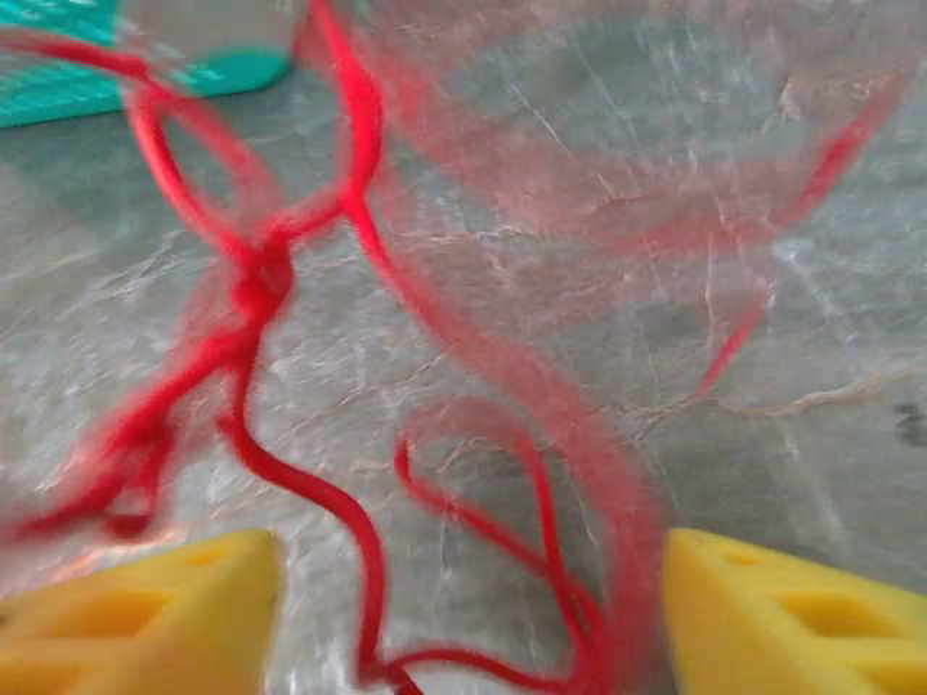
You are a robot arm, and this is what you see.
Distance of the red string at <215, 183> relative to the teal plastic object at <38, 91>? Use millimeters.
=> 76 millimetres
